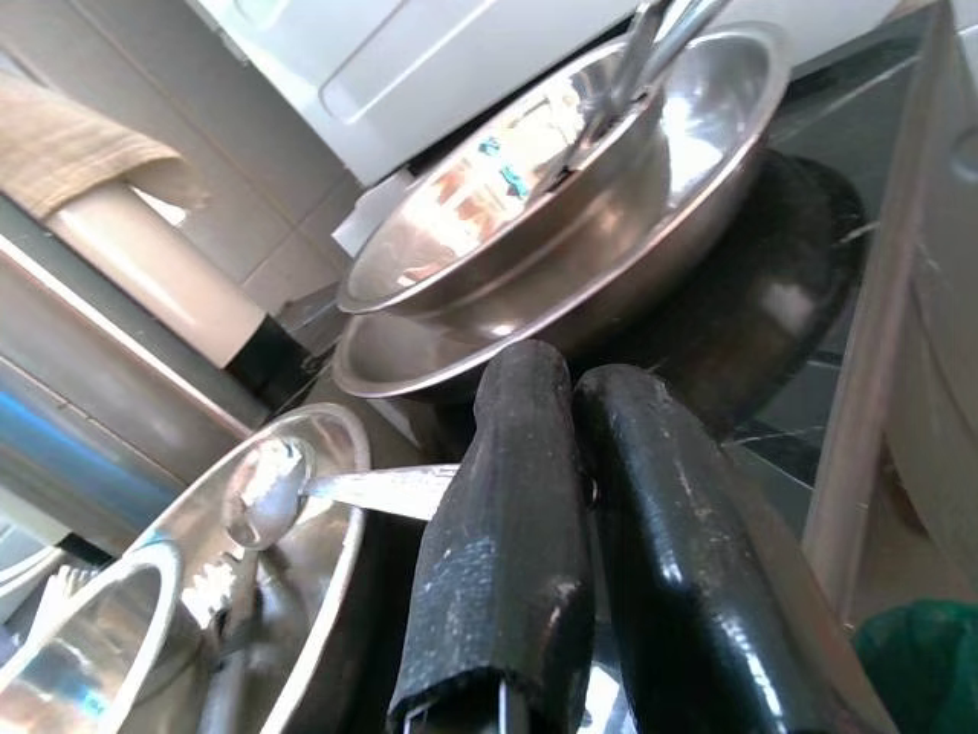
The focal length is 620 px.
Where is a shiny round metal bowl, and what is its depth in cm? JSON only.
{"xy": [469, 225], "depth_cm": 25.7}
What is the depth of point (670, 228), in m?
0.162
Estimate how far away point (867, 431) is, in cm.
12.0
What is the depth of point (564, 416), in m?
0.076
